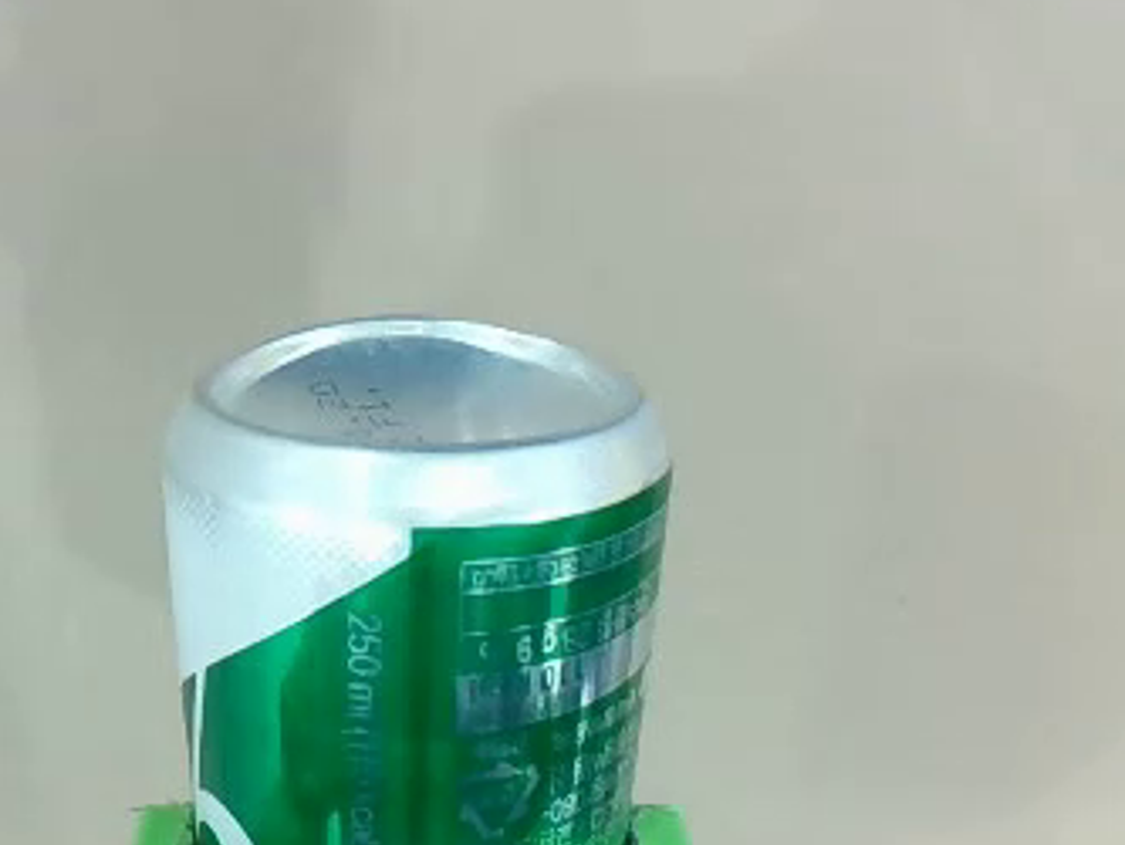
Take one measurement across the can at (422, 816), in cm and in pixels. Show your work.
True size ≈ 4.4 cm
Endpoints: (197, 816), (626, 816)
Size in pixels = 626 - 197 = 429 px
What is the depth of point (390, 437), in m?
0.10
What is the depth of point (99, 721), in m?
0.26
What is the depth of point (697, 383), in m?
0.25
